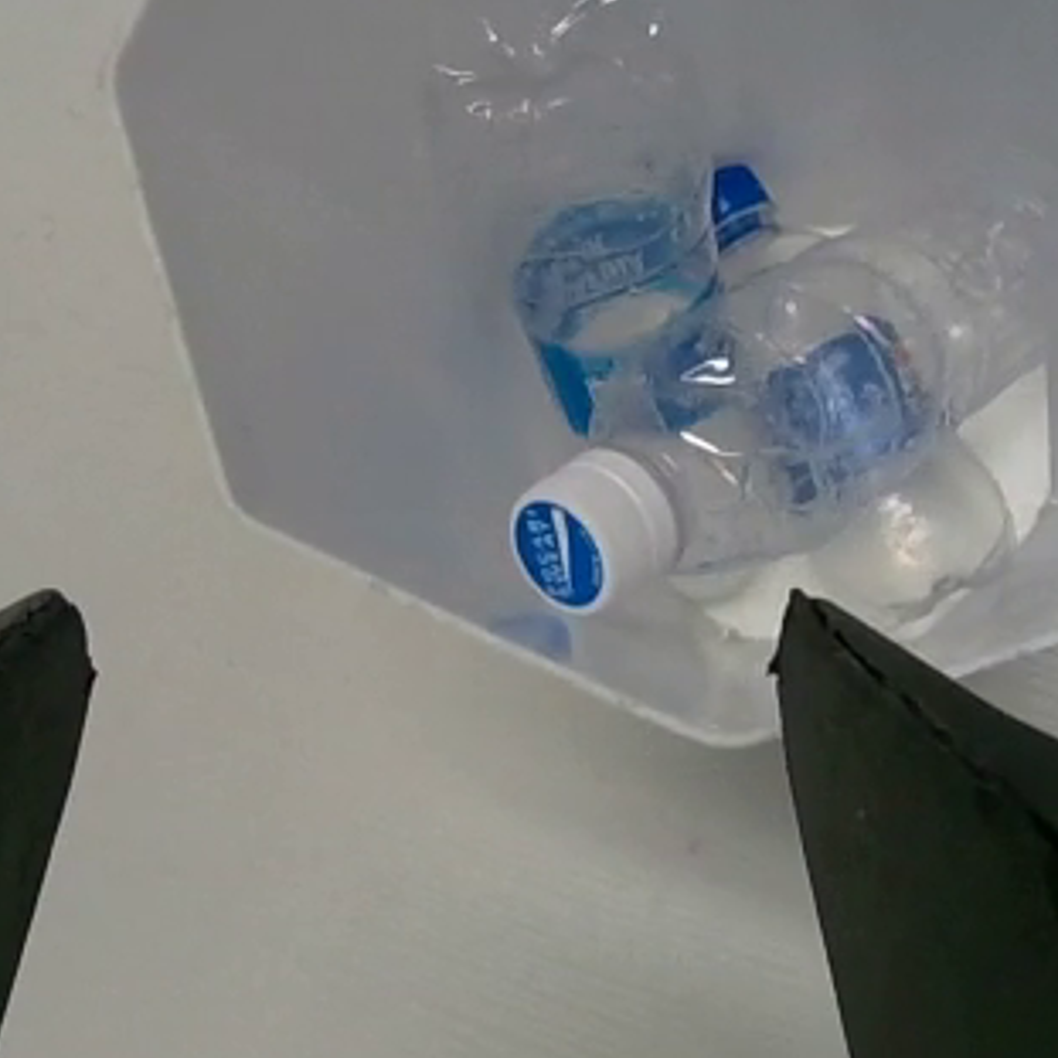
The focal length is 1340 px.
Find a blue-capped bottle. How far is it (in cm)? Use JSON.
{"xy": [573, 120], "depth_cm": 33.7}
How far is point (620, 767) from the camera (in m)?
0.471
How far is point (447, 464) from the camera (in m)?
0.318
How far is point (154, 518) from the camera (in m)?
0.543
